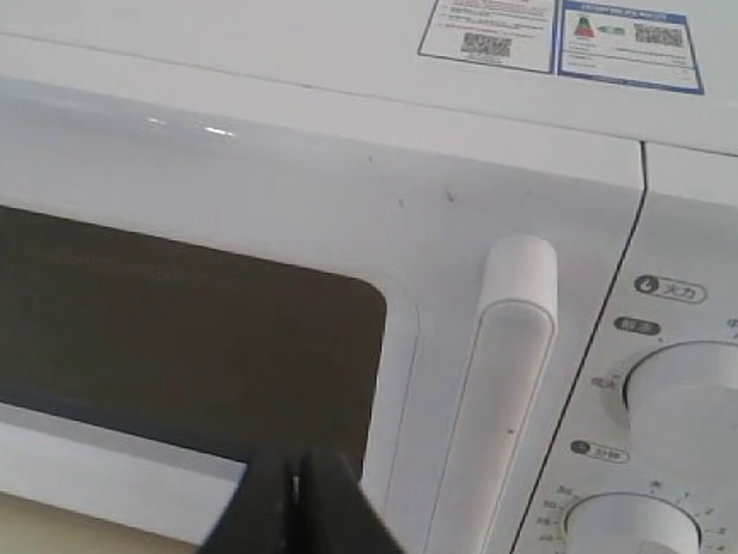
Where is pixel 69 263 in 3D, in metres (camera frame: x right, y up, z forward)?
(-0.114, 0.005, 0.312)

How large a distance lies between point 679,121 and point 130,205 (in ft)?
0.574

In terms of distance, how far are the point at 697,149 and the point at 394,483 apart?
6.58 inches

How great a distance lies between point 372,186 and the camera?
0.826 feet

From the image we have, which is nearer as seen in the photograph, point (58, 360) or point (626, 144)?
point (626, 144)

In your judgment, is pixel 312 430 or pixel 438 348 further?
pixel 312 430

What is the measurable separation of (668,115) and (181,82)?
0.498 ft

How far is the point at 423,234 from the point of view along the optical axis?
259 mm

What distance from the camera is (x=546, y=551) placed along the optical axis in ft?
1.124

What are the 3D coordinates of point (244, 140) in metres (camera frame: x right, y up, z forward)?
(-0.037, 0.041, 0.251)

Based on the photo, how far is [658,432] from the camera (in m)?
0.268

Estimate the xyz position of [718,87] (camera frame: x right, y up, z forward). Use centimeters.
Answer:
(11.2, 6.1, 28.6)

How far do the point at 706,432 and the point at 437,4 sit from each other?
180mm

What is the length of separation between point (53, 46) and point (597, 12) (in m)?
0.200

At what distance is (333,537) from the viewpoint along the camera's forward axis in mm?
91

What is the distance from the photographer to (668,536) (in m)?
0.303

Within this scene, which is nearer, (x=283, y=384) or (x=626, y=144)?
(x=626, y=144)

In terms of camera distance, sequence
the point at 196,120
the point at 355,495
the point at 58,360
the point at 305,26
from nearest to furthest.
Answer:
the point at 355,495
the point at 196,120
the point at 305,26
the point at 58,360

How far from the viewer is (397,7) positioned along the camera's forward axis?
32.1cm

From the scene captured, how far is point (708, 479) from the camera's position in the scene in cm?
27.7

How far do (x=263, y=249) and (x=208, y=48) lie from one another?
72 millimetres

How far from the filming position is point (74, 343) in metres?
0.343

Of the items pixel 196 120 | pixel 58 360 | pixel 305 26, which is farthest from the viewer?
pixel 58 360
